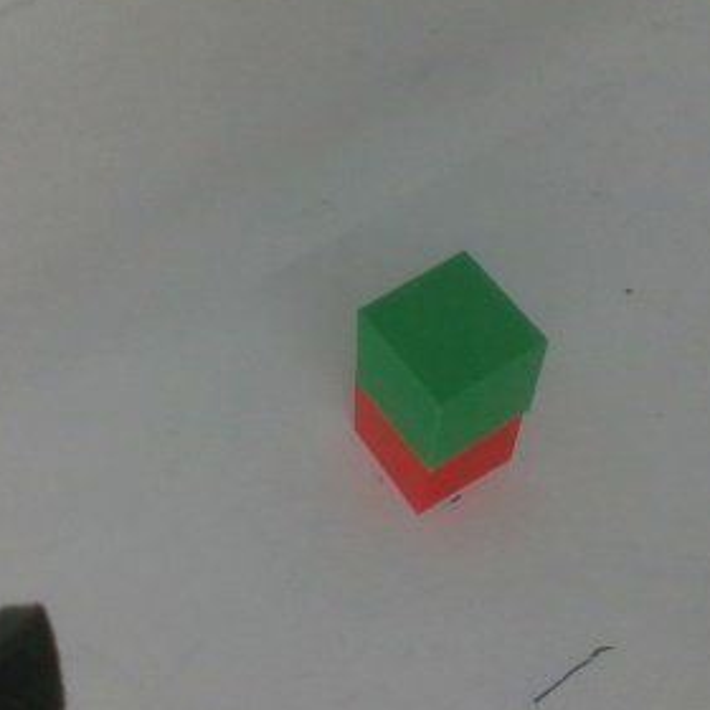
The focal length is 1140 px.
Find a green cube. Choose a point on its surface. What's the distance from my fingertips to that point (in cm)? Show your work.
Where the fingertips would meet: pixel (431, 661), depth: about 11.9 cm
Green cube: pixel (452, 346), depth: about 40.4 cm
Forward = object depth - fingertip depth = 40.4 - 11.9 = 28.5 cm
Right of the fingertips: about 1.6 cm
Down from the fingertips: about -4.3 cm
Distance = sqrt(forward^2 + right^2 + down^2) = sqrt(28.5^2 + 1.6^2 + (-4.3)^2) = 28.9 cm
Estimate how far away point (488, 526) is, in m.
0.477
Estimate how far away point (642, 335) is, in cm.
52.8
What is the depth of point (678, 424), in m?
0.503
